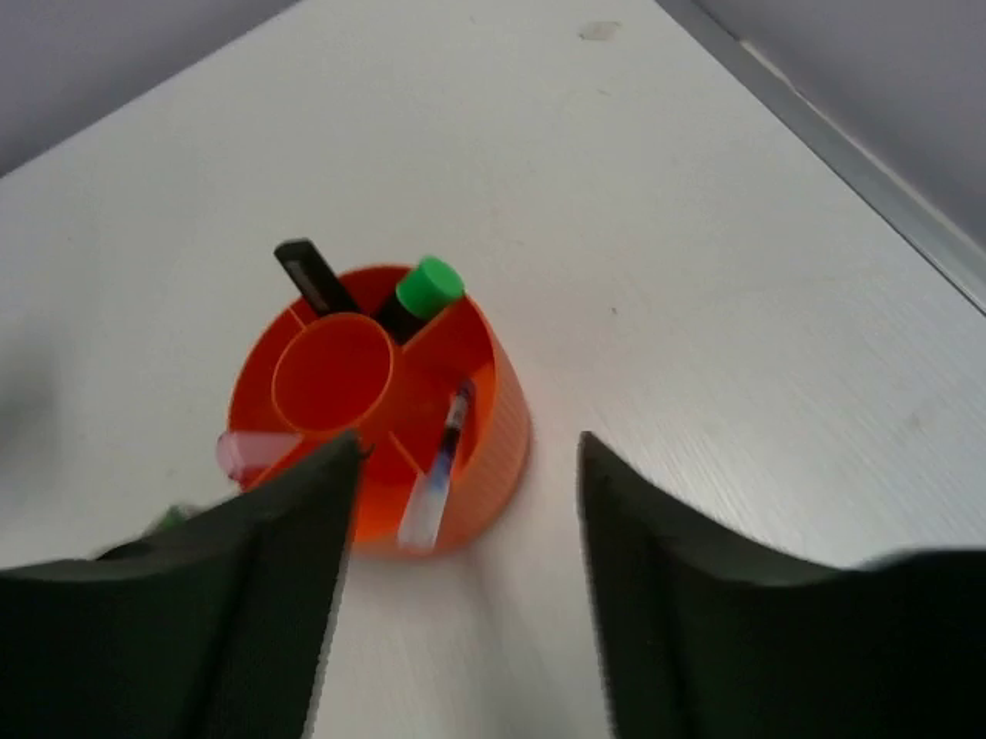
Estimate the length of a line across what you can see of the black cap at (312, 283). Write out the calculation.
True size ≈ 2.1 cm
Edges: (301, 292), (332, 270)
Apparent size = √((332 - 301)² + (292 - 270)²) = 38 px
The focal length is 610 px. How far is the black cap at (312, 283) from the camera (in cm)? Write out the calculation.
Distance from the camera = focal length · true size / apparent size = 610 · 2.1 / 38 = 33.7 cm
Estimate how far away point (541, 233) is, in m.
0.43
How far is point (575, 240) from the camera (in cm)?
41.7
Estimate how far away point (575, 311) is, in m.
0.40
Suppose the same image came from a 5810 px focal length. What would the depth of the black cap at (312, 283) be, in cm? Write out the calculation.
Distance from the camera = focal length · true size / apparent size = 5810 · 2.1 / 38 = 321.1 cm
